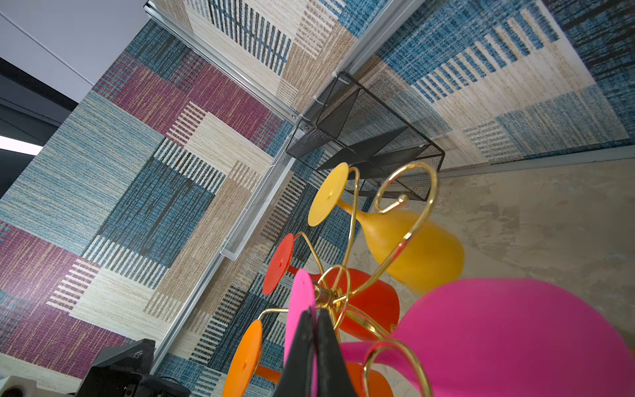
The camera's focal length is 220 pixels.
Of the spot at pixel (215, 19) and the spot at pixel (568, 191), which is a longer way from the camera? The spot at pixel (215, 19)
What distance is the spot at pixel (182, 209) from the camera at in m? 0.720 meters
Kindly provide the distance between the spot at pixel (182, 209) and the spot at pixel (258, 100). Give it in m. 0.435 meters
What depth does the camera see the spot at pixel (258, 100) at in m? 0.802 meters
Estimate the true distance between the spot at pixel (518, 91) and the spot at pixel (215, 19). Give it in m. 0.688 meters
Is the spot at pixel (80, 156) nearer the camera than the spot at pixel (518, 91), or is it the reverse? The spot at pixel (518, 91)
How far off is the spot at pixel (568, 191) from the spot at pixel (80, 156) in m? 1.113 meters
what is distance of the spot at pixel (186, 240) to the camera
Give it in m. 0.722 meters
